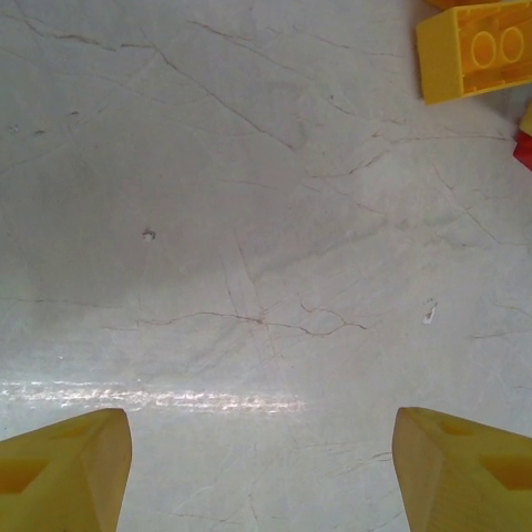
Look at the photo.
<question>Report the horizontal and vertical correction that brings the gripper in line with the yellow lego near (480,50). Report lengths in m.</question>
<answer>right: 0.087, then up: 0.075</answer>
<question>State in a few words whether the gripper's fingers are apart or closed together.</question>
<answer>Apart, with the gripper open</answer>
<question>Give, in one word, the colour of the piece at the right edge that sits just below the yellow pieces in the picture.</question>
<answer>Red</answer>
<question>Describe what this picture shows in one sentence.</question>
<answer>Two yellow gripper fingers are held over a pale, marble-like surface with brownish veins, with a few yellow and red toy bricks at the upper right edge.</answer>
<question>how far till the fingertips are even with the yellow lego near (480,50)
Report lengths in m. Number only.</question>
<answer>0.121</answer>
